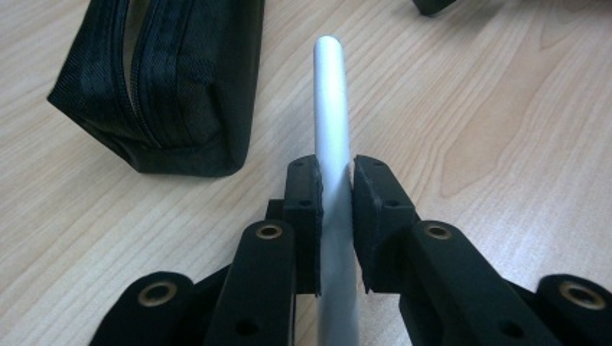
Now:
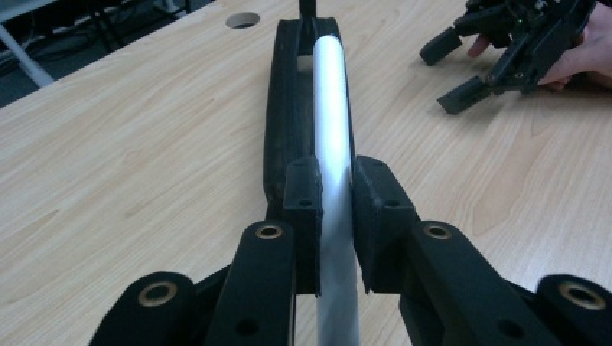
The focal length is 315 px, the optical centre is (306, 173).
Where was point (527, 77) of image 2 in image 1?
moved
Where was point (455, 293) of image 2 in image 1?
on the gripper
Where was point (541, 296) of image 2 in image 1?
on the gripper
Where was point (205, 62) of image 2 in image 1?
out of view
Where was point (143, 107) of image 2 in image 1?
out of view
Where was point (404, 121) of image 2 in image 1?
[357, 24]
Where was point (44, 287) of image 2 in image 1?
out of view
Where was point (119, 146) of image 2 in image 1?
out of view
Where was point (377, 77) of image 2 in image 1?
out of view
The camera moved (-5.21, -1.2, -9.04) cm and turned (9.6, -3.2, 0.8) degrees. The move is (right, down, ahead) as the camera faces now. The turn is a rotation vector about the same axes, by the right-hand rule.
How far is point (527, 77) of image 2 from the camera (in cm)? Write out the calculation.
In image 1: it moved, so can't triangulate
Depth ≈ 24.4 cm
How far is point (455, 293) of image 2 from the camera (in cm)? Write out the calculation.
In image 1: it moves with the camera, so can't triangulate
Depth ≈ 5.4 cm
